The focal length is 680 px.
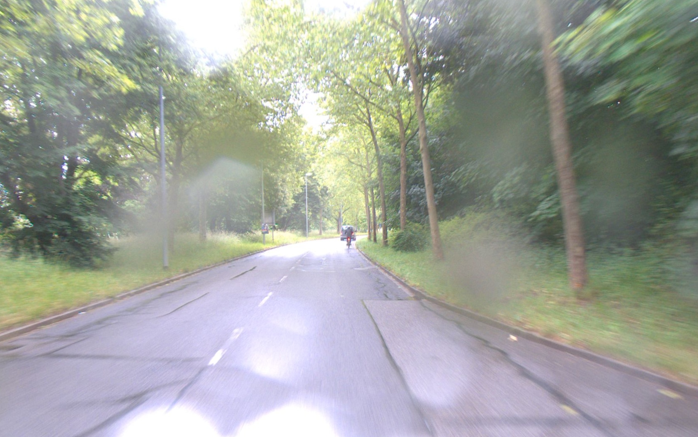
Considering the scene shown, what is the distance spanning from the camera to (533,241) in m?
19.5

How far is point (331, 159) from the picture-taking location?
216 feet

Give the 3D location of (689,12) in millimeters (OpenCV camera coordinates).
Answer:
(2616, -1503, 5233)

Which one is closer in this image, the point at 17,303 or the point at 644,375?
the point at 644,375

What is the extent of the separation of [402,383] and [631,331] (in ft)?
9.74

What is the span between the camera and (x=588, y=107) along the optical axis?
14.0 m

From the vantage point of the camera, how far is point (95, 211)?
77.8ft

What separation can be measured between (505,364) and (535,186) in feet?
33.6

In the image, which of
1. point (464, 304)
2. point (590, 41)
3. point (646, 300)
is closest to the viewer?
point (590, 41)

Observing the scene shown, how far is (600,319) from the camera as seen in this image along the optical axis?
29.4 feet

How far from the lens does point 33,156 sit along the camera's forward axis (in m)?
20.7

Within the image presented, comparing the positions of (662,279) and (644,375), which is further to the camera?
(662,279)

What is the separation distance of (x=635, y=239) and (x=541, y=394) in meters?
7.96

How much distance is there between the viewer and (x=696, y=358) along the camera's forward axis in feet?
21.5

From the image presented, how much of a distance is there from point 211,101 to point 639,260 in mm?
25205

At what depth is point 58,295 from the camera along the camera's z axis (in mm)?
14229

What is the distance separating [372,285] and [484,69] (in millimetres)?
6447

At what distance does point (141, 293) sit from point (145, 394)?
458 inches

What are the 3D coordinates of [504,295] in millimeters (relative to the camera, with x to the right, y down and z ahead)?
(2818, 1332, 12299)

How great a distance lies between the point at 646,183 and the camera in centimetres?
1408

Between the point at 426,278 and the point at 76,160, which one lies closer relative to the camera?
the point at 426,278

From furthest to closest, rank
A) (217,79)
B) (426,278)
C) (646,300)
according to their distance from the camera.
(217,79) > (426,278) > (646,300)

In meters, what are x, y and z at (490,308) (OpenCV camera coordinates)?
(2.41, 1.45, 11.56)
